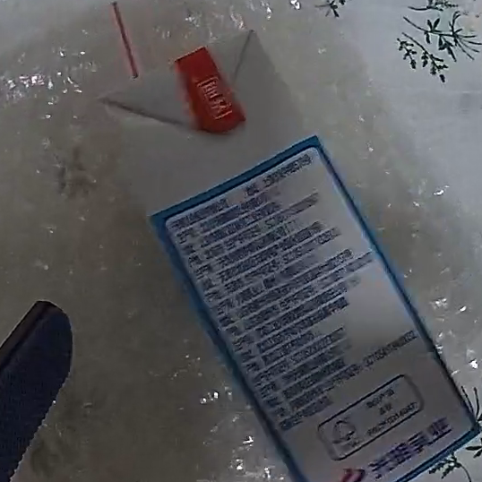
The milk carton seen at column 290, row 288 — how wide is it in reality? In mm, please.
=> around 40 mm
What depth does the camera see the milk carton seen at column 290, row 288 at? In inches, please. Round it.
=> around 4 in
